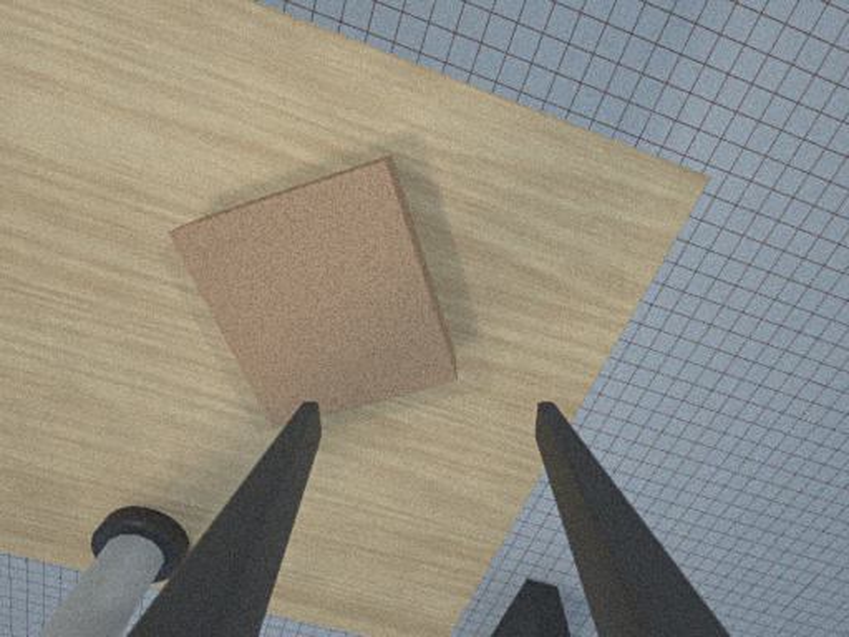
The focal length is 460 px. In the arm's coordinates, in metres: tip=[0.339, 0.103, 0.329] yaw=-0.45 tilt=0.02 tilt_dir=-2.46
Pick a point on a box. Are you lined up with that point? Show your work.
Box: pixel (322, 292)
Spot straight below the gripper: (430, 232)
Offset right in the image ≈ -0.074 m
Offset up in the image ≈ -0.031 m
Image right, in the arm's axes = (cos(yaw), sin(yaw)) = (cos(-0.45), sin(-0.45)) = (0.900, -0.435)
Image up, in the arm's axes = (-sin(yaw), cos(yaw)) = (0.435, 0.900)
Move = offset right × image right + offset up × image up = -0.074 × (0.900, -0.435) + (-0.031) × (0.435, 0.900) = (-0.080, 0.004) m
Target = tip + move = (0.339, 0.103) + (-0.080, 0.004) = (0.259, 0.107) m
Distance to move = √((-0.080)² + 0.004²) = 0.080 m
Lined up (within 0.02 m)? 0.080 ≥ 0.02, so no
